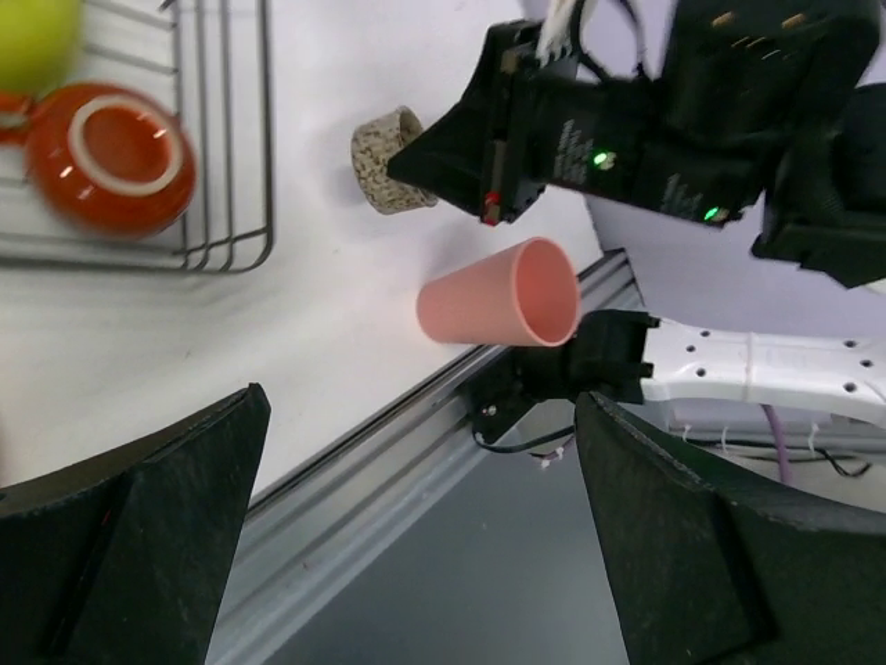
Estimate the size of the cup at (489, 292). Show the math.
Physical span ≈ 14.1 cm
Opposite edges: (421, 292), (579, 292)
Span in the image = 579 − 421 = 158 px
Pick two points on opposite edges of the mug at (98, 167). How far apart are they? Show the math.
Physical span ≈ 7.3 cm
Opposite edges: (98, 83), (98, 230)
Span in the image = 230 − 83 = 147 px
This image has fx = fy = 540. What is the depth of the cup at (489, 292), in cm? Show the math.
Depth = focal length × physical span / span in the image = 540 × 14.1 / 158 = 48.2 cm
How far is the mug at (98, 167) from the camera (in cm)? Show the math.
Depth = focal length × physical span / span in the image = 540 × 7.3 / 147 = 26.8 cm
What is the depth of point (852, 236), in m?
0.226
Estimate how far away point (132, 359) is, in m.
0.341
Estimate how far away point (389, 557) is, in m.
0.456
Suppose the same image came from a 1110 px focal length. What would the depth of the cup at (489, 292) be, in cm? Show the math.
Depth = focal length × physical span / span in the image = 1110 × 14.1 / 158 = 99.1 cm
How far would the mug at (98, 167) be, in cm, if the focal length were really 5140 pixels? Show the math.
Depth = focal length × physical span / span in the image = 5140 × 7.3 / 147 = 255.3 cm
